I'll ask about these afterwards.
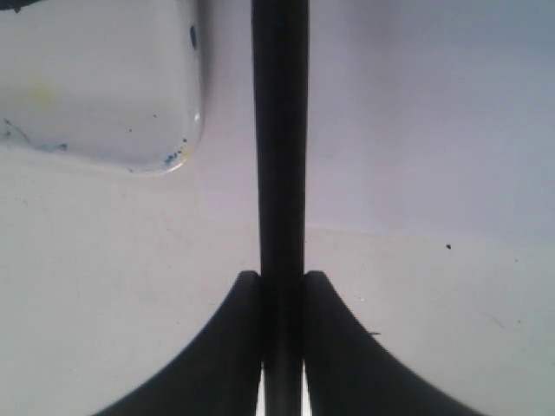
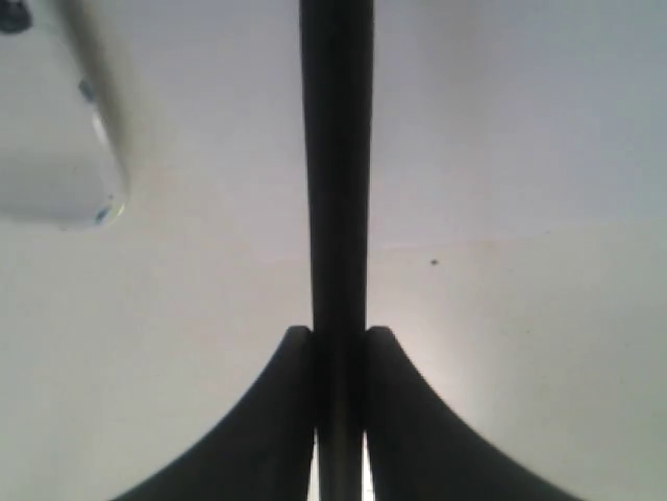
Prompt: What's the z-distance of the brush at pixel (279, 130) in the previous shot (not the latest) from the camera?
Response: Roughly 3.4 in

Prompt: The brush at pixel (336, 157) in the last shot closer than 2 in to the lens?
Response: No

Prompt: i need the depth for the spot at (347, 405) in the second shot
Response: Roughly 4.2 in

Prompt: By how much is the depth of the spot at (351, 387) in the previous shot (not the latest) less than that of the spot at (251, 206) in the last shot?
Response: 4.0 in

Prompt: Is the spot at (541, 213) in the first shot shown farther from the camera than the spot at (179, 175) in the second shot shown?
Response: No

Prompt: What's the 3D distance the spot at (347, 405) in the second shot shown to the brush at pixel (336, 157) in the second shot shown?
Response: Roughly 2.1 in

